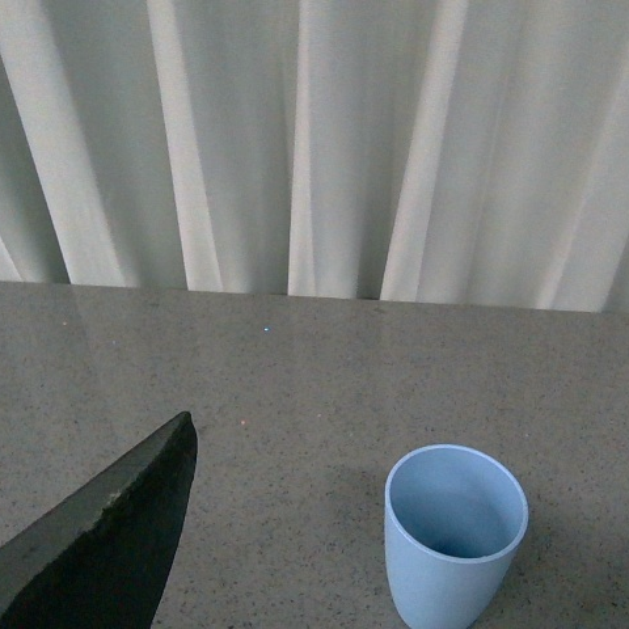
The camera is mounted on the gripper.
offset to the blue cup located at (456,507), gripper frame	Right: 54 millimetres, down: 206 millimetres, forward: 157 millimetres.
